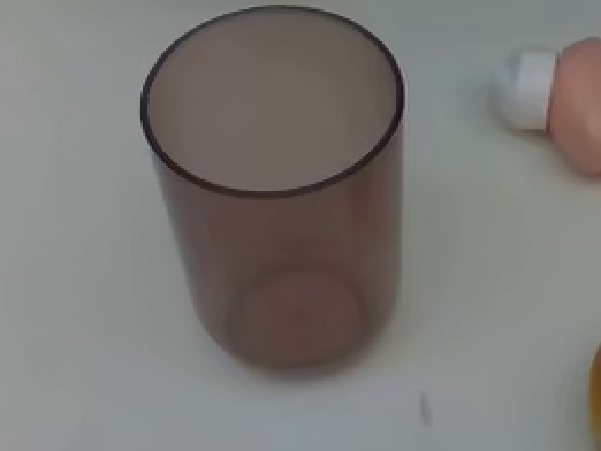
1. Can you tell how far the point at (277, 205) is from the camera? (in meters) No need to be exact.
About 0.34 m.
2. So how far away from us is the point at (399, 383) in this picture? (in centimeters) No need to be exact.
About 43 cm.
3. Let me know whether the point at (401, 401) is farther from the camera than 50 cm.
No.
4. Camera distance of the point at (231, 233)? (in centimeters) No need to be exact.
About 36 cm.
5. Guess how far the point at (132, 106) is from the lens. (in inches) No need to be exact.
About 20 in.
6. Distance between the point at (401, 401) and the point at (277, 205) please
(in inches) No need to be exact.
About 4 in.
